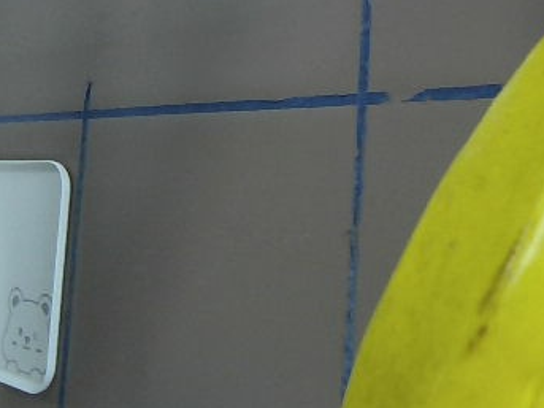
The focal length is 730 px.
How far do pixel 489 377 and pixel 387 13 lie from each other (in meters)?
0.505

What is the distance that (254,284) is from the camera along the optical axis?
2.194 ft

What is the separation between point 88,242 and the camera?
0.851 metres

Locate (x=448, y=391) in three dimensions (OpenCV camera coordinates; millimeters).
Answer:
(27, 29, 114)

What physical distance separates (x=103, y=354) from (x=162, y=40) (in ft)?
1.114

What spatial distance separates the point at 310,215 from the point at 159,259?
0.668ft

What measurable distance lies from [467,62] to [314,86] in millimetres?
149

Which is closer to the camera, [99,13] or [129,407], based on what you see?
[129,407]

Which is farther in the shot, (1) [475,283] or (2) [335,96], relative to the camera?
(2) [335,96]

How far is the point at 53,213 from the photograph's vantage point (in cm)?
90.1

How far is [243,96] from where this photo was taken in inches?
27.20

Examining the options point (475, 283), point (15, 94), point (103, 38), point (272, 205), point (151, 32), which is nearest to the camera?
point (475, 283)

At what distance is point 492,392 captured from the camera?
0.112 meters

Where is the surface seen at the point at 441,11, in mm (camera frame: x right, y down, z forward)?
(130, -147, 545)

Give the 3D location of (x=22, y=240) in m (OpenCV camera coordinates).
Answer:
(-0.303, 0.043, 0.944)

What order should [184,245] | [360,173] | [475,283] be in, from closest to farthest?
1. [475,283]
2. [360,173]
3. [184,245]

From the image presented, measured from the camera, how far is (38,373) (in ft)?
2.957

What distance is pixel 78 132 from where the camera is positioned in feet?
2.886

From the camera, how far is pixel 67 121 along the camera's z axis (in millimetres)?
898

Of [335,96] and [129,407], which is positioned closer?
[335,96]

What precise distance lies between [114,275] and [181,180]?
0.467 feet

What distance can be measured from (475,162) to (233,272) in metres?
0.572

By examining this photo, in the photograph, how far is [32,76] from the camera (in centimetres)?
96.0
